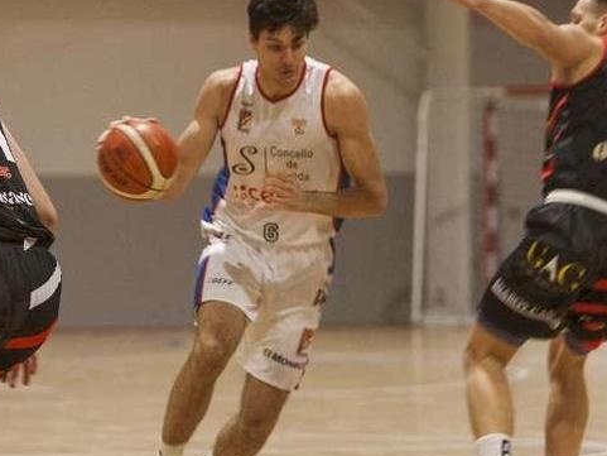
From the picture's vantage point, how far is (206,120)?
13072 mm

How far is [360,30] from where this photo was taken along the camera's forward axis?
143 ft

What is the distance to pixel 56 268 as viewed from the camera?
1011cm

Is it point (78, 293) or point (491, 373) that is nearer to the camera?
point (491, 373)

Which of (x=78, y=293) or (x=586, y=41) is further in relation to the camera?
(x=78, y=293)

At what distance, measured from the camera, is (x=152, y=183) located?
1231cm

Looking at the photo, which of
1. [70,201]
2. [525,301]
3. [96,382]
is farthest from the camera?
[70,201]

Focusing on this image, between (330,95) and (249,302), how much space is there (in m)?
0.85

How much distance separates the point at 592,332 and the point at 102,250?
30.6 m

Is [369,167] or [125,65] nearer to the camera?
[369,167]

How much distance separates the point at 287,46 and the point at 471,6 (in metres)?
1.71

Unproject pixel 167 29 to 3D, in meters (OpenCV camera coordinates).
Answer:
(-1.71, -2.49, 42.36)

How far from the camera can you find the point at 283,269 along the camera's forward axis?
12.9 m

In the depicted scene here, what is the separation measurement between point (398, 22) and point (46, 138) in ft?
17.2

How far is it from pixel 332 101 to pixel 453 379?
1369cm

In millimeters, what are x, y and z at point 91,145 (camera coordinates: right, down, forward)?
(-2622, -1015, 41648)

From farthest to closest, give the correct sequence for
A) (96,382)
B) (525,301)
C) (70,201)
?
(70,201)
(96,382)
(525,301)

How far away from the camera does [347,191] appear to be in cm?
1269

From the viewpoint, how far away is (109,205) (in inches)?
1667

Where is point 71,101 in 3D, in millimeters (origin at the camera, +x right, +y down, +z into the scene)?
(-2866, -1558, 41563)

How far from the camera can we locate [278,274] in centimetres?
1288

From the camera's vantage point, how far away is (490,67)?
4459 centimetres

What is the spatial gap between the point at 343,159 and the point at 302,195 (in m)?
0.45
